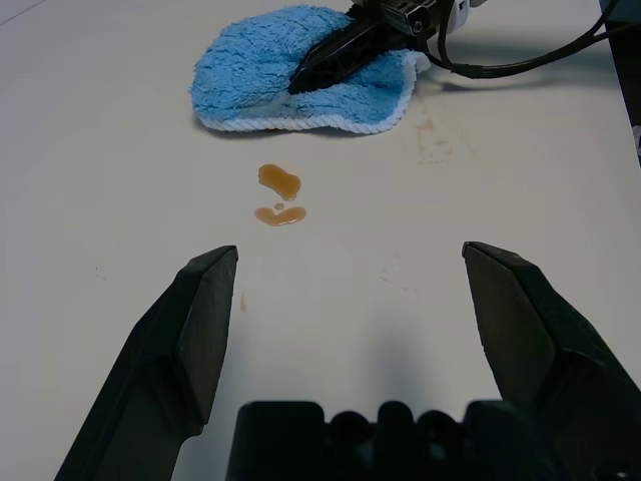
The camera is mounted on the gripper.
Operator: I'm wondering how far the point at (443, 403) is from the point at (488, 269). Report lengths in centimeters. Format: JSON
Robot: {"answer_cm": 8.3}
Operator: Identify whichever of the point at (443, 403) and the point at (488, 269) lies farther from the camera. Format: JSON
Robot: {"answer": "point at (443, 403)"}
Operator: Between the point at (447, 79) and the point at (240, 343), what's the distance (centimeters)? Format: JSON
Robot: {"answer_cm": 26.7}
